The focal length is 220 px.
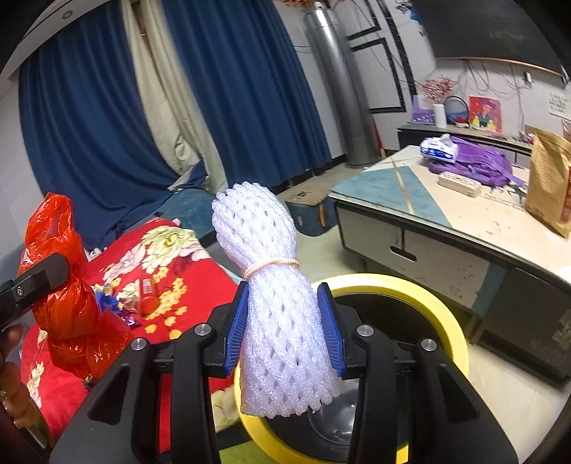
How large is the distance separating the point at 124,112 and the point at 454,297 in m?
2.225

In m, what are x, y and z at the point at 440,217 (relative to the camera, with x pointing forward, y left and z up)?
(0.469, -0.414, 0.044)

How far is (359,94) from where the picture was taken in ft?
5.720

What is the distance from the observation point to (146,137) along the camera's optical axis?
1.349 metres

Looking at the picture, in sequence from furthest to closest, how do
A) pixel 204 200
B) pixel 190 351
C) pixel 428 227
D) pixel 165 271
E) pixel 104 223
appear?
pixel 104 223 → pixel 204 200 → pixel 428 227 → pixel 165 271 → pixel 190 351

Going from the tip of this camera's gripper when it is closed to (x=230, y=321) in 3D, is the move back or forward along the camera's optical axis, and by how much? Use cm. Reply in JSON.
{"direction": "back", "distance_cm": 4.5}

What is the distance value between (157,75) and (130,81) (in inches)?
9.37

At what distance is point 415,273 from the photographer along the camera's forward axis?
0.613 meters

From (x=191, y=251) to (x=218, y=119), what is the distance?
1.619 m

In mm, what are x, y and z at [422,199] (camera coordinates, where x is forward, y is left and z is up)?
(564, -420, 106)

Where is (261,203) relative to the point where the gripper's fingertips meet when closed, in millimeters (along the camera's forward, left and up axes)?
(5, 15, 55)

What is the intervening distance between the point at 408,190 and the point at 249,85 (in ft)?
5.588

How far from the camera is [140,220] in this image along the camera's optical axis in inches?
52.96

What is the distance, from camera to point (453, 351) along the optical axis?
0.528 feet

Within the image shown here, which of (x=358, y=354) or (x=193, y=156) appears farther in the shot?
(x=193, y=156)

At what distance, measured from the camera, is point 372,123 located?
1939mm

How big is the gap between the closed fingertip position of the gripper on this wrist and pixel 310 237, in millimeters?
1245

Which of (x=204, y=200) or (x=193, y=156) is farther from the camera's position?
(x=193, y=156)

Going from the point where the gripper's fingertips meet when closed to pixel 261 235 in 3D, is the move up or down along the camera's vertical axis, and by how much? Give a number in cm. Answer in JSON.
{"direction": "up", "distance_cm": 3.6}

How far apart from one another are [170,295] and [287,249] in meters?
0.262

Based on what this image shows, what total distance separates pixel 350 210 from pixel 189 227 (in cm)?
71.3

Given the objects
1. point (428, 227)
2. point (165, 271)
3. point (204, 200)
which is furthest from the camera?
point (204, 200)

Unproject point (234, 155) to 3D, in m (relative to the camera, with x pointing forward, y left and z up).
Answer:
(1.786, 0.431, 0.682)

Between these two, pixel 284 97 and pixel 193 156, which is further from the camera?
pixel 284 97

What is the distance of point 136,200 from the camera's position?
1469 millimetres

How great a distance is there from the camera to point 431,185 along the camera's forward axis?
1.997ft

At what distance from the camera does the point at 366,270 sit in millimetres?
903
